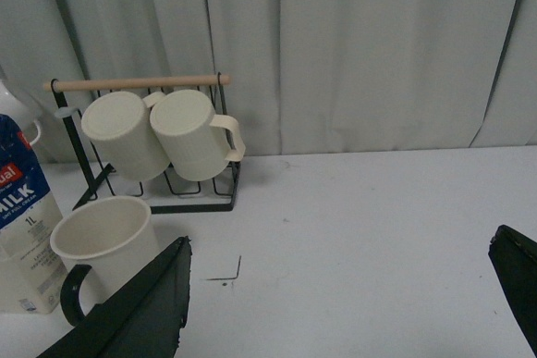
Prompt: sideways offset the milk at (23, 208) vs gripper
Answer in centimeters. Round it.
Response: left 26cm

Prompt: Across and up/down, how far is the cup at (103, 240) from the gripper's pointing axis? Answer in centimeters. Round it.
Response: left 23cm, then down 22cm

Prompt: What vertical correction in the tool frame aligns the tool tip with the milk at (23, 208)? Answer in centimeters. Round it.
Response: down 14cm

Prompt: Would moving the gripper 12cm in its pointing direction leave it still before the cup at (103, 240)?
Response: yep

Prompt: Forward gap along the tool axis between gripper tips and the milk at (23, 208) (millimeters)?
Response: roughly 195mm

